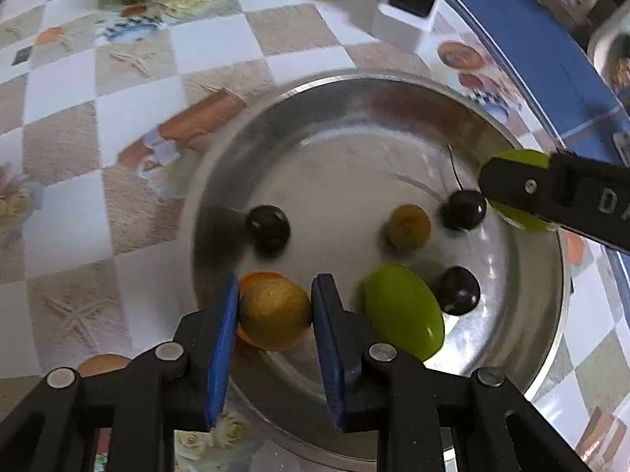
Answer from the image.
narrower than 6 centimetres, the small yellow-brown round fruit seen at (409, 224)?
Yep
At what distance from the camera does the green fruit seen at (403, 309) appear? Measure in cm.
About 16.0 centimetres
Please report the distance between the lens and the steel bowl seen at (338, 149). Measure in cm.
About 23.1 centimetres
